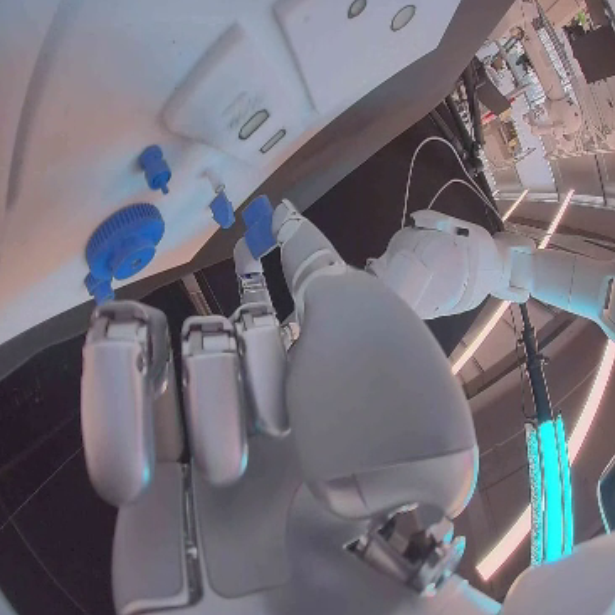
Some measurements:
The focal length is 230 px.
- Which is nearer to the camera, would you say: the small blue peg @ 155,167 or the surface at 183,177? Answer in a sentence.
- Out of the small blue peg @ 155,167 and the surface at 183,177, closest to the camera is the small blue peg @ 155,167.
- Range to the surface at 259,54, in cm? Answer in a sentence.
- Relative to the camera, the surface at 259,54 sits at a depth of 8.2 centimetres.
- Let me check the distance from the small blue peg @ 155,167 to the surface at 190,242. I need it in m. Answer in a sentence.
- The Euclidean distance from the small blue peg @ 155,167 to the surface at 190,242 measures 0.175 metres.
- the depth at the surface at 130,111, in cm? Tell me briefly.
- The surface at 130,111 is at a depth of 6.4 centimetres.
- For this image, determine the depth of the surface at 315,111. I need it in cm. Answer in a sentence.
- The surface at 315,111 lies at roughly 17.1 centimetres from the camera.
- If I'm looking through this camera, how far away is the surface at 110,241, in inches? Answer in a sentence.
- The distance between the lens and the surface at 110,241 is 4.3 inches.
